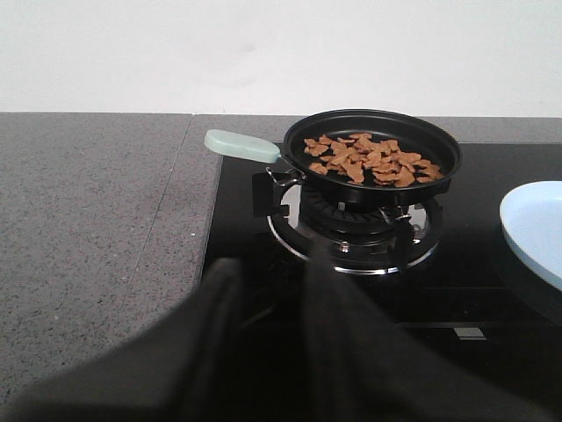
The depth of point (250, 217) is 45.0 centimetres.
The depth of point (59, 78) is 63.6 centimetres.
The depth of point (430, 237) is 41.0 centimetres.
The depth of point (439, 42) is 62.2 centimetres.
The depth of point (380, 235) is 39.8 centimetres.
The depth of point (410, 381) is 6.6 centimetres.
